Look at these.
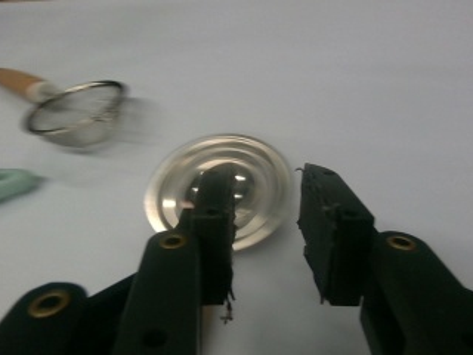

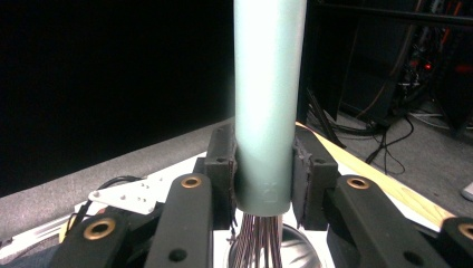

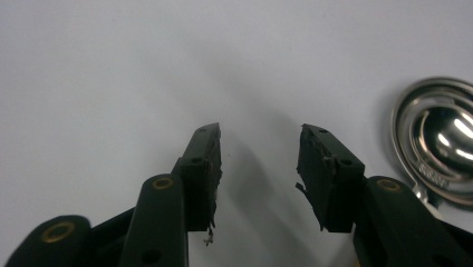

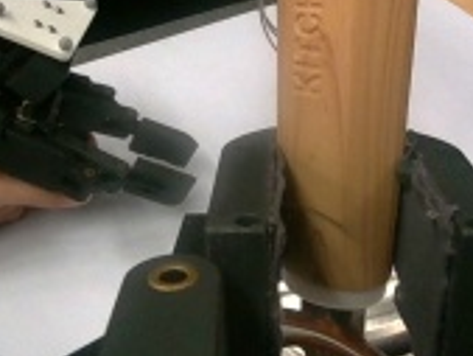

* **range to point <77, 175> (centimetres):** 33.8
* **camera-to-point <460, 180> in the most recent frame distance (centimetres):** 8.6
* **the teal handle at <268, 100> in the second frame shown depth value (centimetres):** 8.4
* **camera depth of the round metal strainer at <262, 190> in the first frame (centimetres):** 16.8
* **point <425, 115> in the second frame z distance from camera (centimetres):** 174.4
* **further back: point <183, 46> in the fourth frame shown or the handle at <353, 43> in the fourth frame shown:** point <183, 46> in the fourth frame shown
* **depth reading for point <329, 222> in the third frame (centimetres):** 7.5
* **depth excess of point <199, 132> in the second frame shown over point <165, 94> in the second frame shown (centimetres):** 34.7
